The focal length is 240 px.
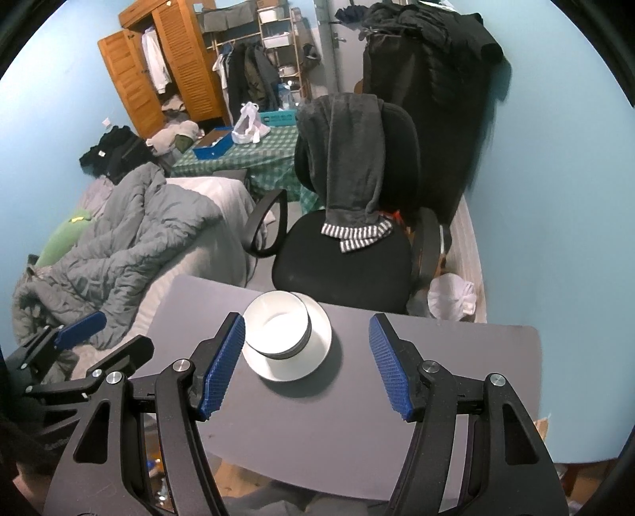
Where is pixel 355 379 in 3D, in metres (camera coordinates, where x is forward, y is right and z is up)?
(0.401, 0.087, -0.220)

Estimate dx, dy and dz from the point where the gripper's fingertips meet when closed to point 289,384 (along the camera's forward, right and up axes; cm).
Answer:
(28.2, -3.5, -19.7)

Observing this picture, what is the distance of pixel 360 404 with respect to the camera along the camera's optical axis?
14.69 inches

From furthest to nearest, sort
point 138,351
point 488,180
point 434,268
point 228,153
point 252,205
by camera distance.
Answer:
1. point 228,153
2. point 252,205
3. point 488,180
4. point 434,268
5. point 138,351

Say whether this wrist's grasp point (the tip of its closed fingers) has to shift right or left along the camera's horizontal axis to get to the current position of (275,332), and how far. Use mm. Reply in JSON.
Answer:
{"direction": "left", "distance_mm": 50}

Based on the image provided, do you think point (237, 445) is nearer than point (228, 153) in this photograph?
Yes

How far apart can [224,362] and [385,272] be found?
0.72 m

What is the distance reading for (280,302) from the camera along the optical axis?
381 mm

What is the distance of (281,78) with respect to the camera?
1.66 m

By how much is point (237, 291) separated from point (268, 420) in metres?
0.29

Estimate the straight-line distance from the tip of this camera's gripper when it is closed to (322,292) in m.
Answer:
0.63

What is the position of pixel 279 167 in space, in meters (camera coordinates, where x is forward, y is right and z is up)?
(1.480, -0.177, 0.577)

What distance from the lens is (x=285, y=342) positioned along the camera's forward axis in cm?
34.4

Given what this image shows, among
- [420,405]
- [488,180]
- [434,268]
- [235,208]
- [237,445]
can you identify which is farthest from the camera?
[235,208]

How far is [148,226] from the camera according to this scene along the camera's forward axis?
3.402ft

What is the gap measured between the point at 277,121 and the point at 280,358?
185.9cm

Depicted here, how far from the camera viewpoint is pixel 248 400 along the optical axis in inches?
15.77

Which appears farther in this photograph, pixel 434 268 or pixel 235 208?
pixel 235 208

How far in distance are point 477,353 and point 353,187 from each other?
64.3 centimetres

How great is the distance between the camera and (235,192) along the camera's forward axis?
1.21 metres

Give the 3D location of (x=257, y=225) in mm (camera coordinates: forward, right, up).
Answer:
(740, -154, 102)

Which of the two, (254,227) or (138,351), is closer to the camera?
(138,351)

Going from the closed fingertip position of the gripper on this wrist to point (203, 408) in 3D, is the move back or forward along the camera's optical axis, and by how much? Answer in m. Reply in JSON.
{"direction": "back", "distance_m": 0.064}

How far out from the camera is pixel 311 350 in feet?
1.28

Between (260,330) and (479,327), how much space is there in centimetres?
43.1

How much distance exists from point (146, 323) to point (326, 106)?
3.324ft

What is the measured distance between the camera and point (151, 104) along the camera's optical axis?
171.3cm
